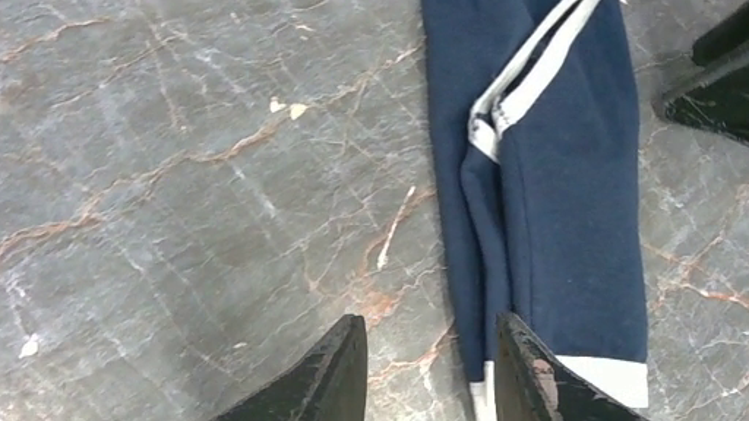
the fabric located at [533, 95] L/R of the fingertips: right
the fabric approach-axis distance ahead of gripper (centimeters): 11.4
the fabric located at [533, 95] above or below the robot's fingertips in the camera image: above
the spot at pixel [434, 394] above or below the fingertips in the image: below
